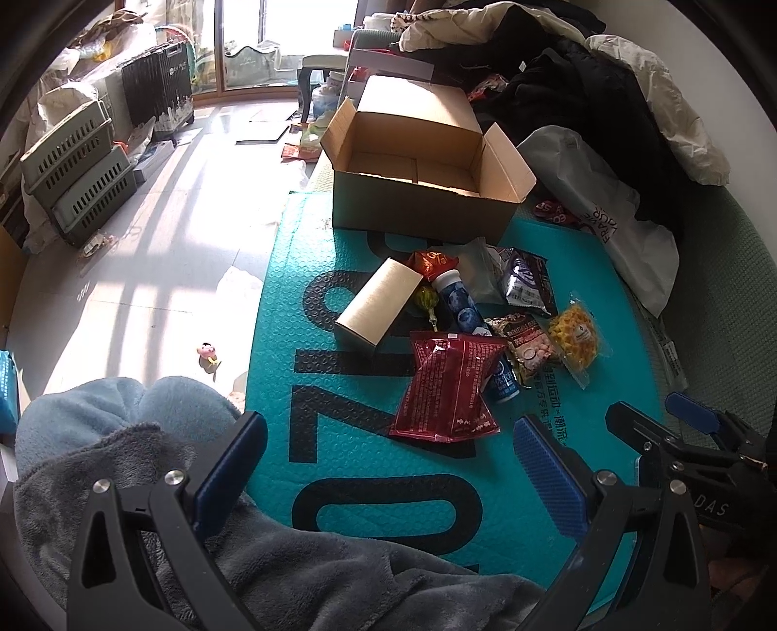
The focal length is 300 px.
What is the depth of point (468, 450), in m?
0.261
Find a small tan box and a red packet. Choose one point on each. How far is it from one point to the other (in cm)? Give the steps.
Small tan box: at (365, 321), depth ~ 27.2 cm
Red packet: at (443, 406), depth ~ 26.0 cm
Gap in the image plane ~ 10.5 cm
Depth gap = 27.2 - 26.0 = 1.2 cm
Total distance = sqrt(gap in the image plane**2 + depth gap**2) = sqrt(10.5**2 + 1.2**2) = 10.6 cm
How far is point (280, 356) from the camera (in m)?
0.279
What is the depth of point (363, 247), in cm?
36.4
